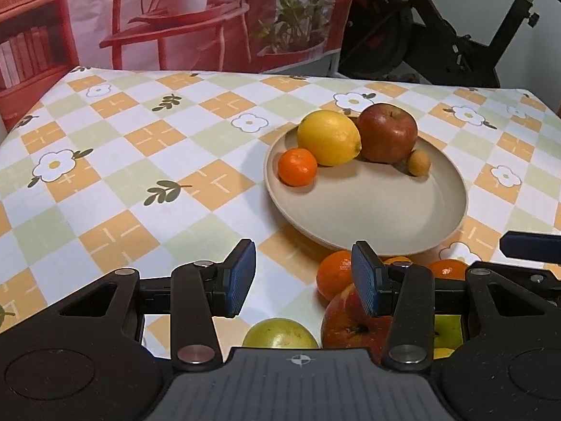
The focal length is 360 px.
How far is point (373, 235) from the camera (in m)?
0.302
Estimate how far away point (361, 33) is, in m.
1.423
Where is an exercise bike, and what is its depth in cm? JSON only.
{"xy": [426, 8], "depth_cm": 121.4}
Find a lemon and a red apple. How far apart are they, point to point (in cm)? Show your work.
Lemon: pixel (329, 138), depth ≈ 33.9 cm
Red apple: pixel (387, 133), depth ≈ 34.9 cm
Gap across the image ≈ 5.9 cm
Depth gap = 34.9 - 33.9 = 1.0 cm
Straight-line distance = sqrt(gap across the image^2 + depth gap^2) = sqrt(5.9^2 + 1.0^2) = 6.0 cm
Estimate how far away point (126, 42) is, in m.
0.761
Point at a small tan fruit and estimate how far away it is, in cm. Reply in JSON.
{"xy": [418, 163], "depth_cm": 35.8}
